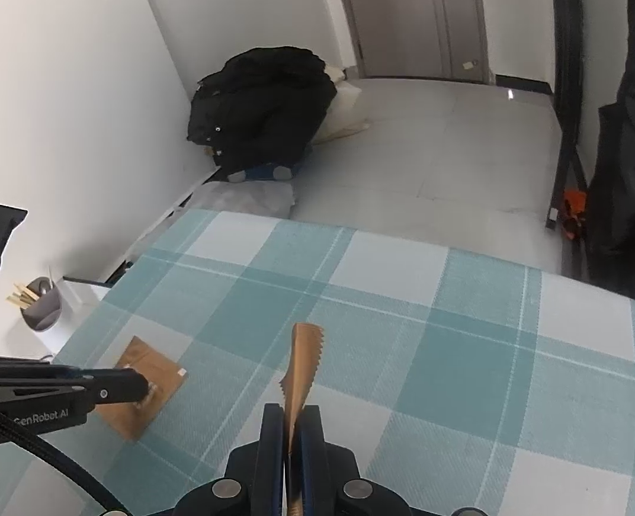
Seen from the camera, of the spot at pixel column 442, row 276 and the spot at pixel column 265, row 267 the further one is the spot at pixel column 265, row 267.
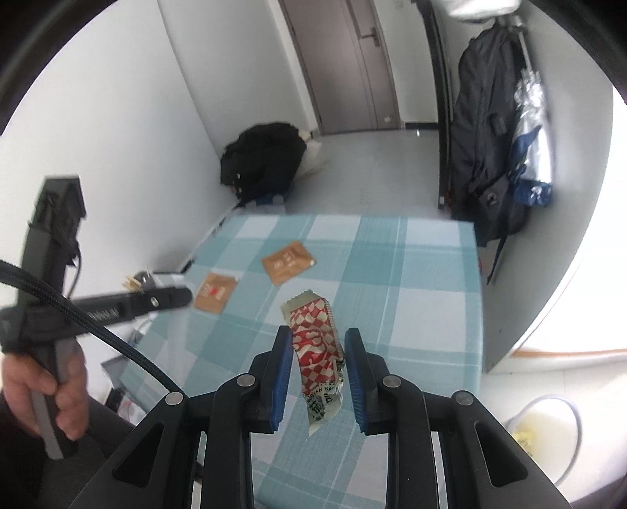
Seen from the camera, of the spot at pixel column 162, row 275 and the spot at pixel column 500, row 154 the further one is the spot at pixel column 162, row 275.
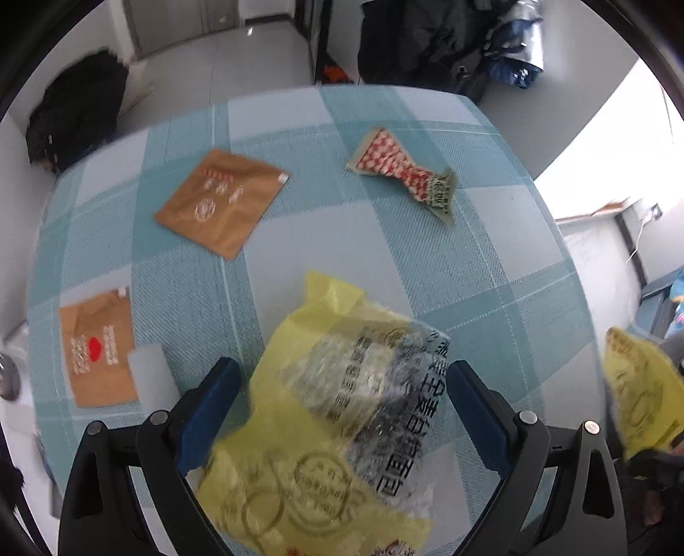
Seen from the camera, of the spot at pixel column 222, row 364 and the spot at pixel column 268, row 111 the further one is the spot at pixel column 268, row 111.
